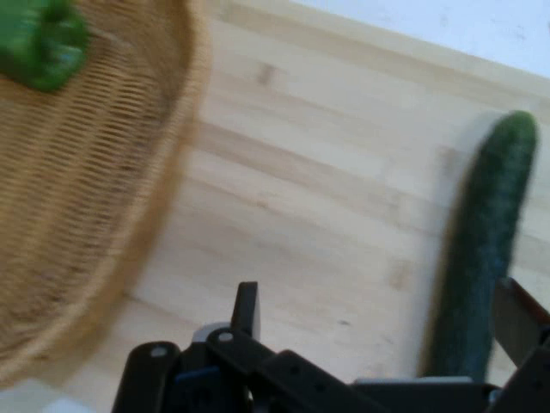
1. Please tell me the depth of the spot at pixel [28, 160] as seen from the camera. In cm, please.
37.1 cm
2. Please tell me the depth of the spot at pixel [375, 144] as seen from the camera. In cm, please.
38.4 cm
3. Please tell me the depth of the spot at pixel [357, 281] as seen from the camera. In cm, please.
34.1 cm
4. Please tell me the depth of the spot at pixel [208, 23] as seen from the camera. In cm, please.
43.3 cm
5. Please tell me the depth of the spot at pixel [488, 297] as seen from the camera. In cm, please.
30.3 cm
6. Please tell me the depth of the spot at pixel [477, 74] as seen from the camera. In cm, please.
40.7 cm
